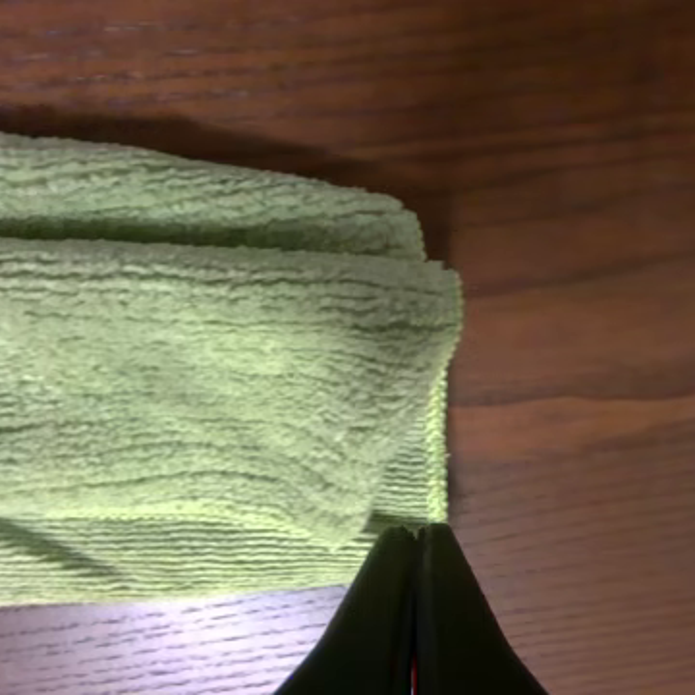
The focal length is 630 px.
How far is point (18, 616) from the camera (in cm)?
17.2
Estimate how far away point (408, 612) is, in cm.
7.6
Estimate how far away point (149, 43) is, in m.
0.150
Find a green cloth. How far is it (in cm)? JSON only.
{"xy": [128, 334], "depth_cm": 14.0}
